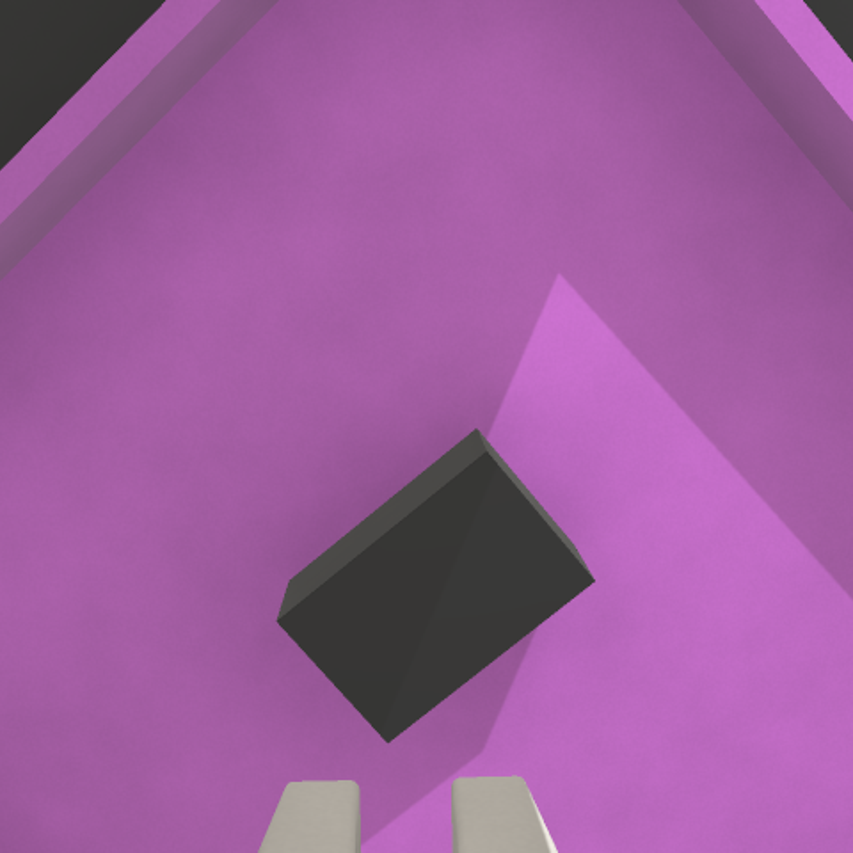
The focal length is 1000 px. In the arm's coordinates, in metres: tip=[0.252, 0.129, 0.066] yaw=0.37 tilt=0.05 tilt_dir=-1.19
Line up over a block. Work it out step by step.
Block: pixel (432, 587)
Going straight down, the gripper lands at: (401, 559)
Offset right in the image ~ 0.006 m
Offset up in the image ~ -0.007 m
Image right, in the arm's axes = (cos(yaw), sin(yaw)) = (cos(0.37), sin(0.37)) = (0.932, 0.362)
Image up, in the arm's axes = (-sin(yaw), cos(yaw)) = (-0.362, 0.932)
Move = offset right * image right + offset up * image up = 0.006 * (0.932, 0.362) + (-0.007) * (-0.362, 0.932) = (0.008, -0.004) m
Target = tip + move = (0.252, 0.129) + (0.008, -0.004) = (0.260, 0.125) m
Length of the move = sqrt(0.008**2 + (-0.004)**2) = 0.009 m
Already lined up (within 0.02 m)? 0.009 < 0.02, so yes
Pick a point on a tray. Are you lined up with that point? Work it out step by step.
Tray: pixel (349, 331)
Going straight down, the gripper lands at: (401, 559)
Offset right in the image ~ -0.012 m
Offset up in the image ~ 0.049 m
Image right, in the arm's axes = (cos(yaw), sin(yaw)) = (cos(0.37), sin(0.37)) = (0.932, 0.362)
Image up, in the arm's axes = (-sin(yaw), cos(yaw)) = (-0.362, 0.932)
Move = offset right * image right + offset up * image up = -0.012 * (0.932, 0.362) + 0.049 * (-0.362, 0.932) = (-0.029, 0.041) m
Target = tip + move = (0.252, 0.129) + (-0.029, 0.041) = (0.223, 0.170) m
Length of the move = sqrt((-0.029)**2 + 0.041**2) = 0.050 m
Lined up (within 0.02 m)? 0.050 >= 0.02, so no
